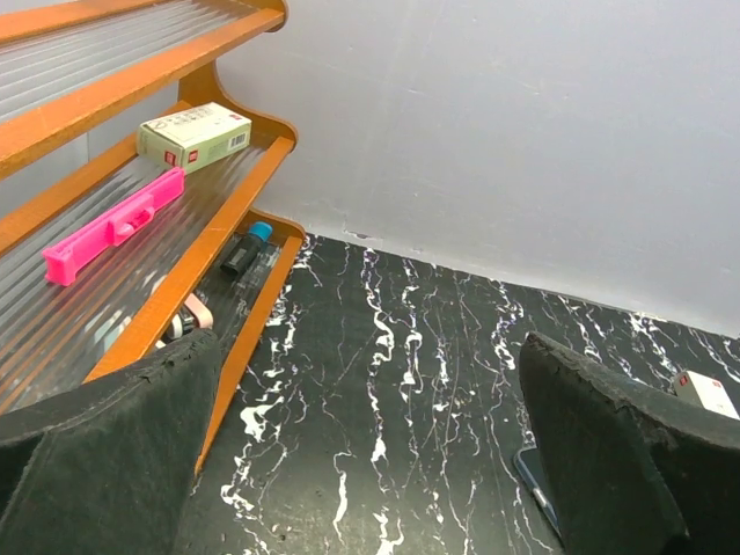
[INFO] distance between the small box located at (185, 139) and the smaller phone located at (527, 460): 0.474m
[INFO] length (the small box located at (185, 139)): 0.118m
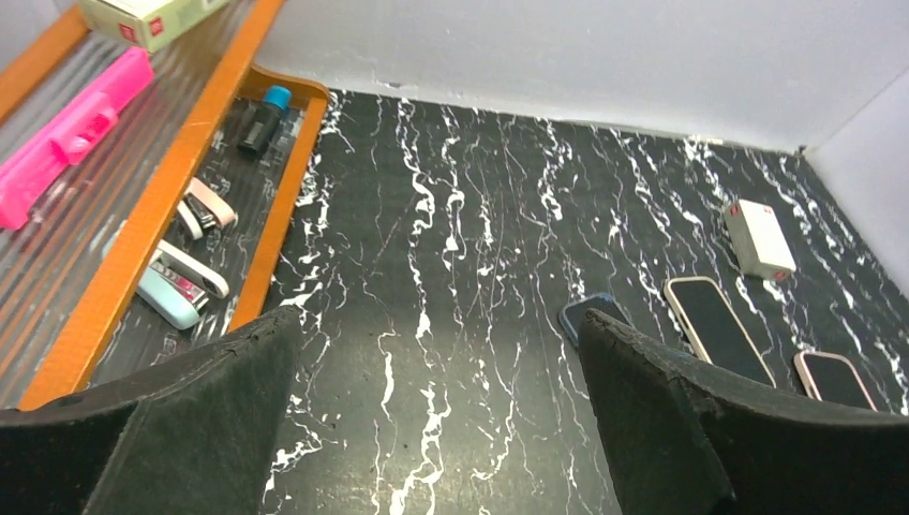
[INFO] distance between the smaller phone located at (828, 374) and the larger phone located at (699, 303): 0.165m
